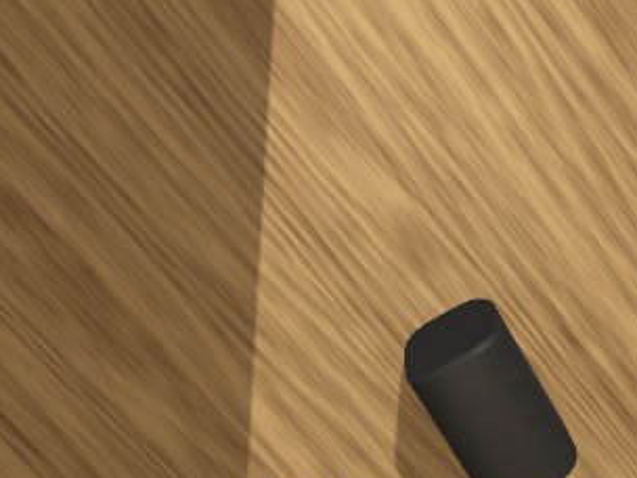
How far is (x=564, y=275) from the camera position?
20.0 centimetres

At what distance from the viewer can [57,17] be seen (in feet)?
0.651

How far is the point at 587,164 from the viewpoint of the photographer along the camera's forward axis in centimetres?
19.2

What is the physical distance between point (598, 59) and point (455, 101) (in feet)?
0.129

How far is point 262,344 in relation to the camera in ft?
0.700

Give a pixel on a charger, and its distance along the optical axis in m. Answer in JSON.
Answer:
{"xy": [491, 405], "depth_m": 0.170}

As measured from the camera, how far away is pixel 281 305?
0.689ft

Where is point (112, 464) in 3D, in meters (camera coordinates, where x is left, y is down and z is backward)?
(0.066, 0.072, -0.227)

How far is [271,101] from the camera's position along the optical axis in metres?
0.197

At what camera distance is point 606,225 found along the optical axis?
0.195 m

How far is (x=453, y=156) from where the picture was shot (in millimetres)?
195

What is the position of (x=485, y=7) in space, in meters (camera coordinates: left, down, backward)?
(-0.044, -0.061, -0.186)
